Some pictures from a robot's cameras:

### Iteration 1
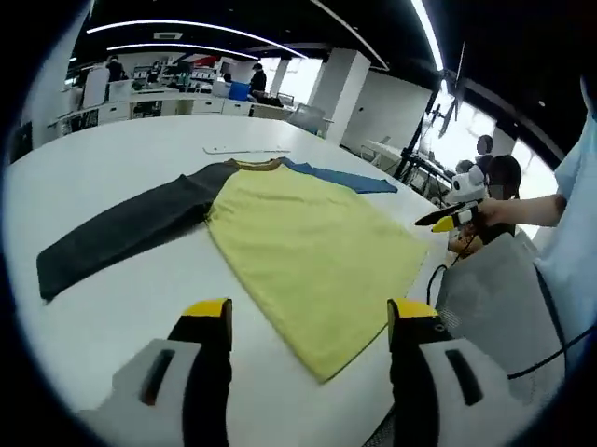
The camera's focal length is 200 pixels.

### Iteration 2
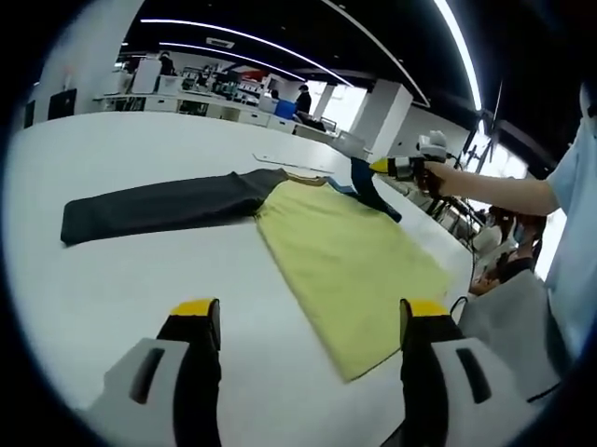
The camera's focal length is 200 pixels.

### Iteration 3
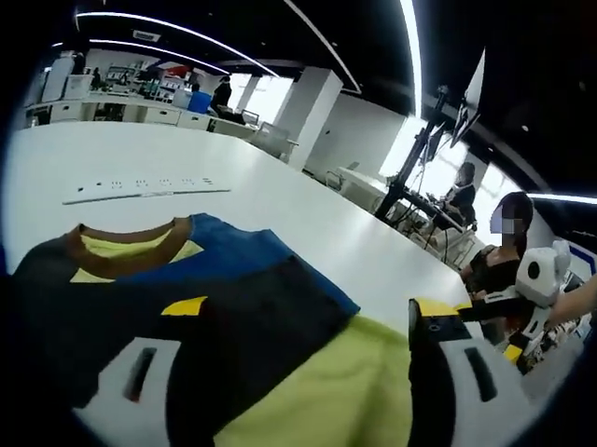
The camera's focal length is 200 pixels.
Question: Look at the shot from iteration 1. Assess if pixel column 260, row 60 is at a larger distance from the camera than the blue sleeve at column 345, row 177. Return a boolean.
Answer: True

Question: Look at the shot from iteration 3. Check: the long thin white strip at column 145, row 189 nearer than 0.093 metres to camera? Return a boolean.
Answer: False

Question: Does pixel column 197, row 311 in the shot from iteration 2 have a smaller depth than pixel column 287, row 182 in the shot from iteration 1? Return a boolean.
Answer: True

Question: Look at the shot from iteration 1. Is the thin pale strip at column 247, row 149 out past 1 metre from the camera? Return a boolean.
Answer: False

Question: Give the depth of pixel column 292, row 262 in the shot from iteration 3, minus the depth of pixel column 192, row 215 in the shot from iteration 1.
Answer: -0.034 metres.

